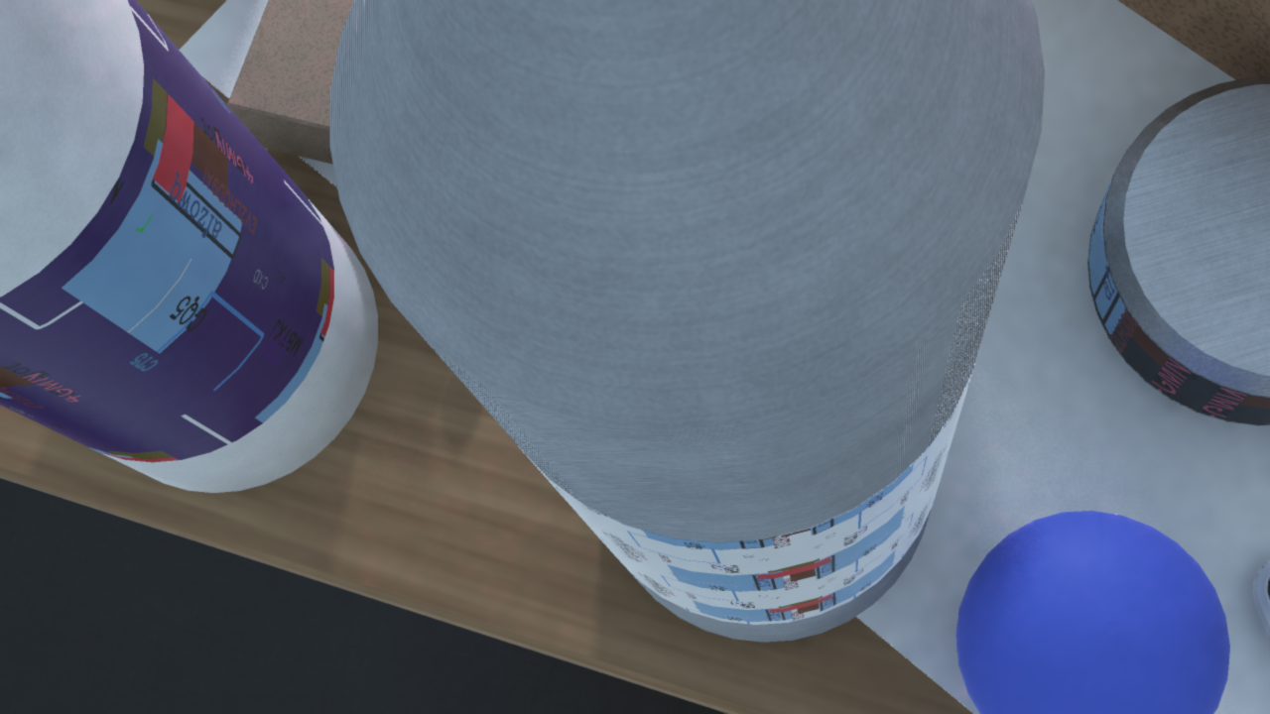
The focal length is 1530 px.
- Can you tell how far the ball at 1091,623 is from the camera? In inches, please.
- 13.0 inches
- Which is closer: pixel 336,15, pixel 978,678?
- Pixel 978,678
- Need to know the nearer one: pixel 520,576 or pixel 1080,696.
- Pixel 1080,696
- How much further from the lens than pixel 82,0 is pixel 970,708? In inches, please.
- 4.6 inches
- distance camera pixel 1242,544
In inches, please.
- 15.3 inches
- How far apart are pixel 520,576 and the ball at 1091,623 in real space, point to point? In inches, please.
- 6.0 inches
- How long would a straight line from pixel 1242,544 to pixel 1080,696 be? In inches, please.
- 3.4 inches
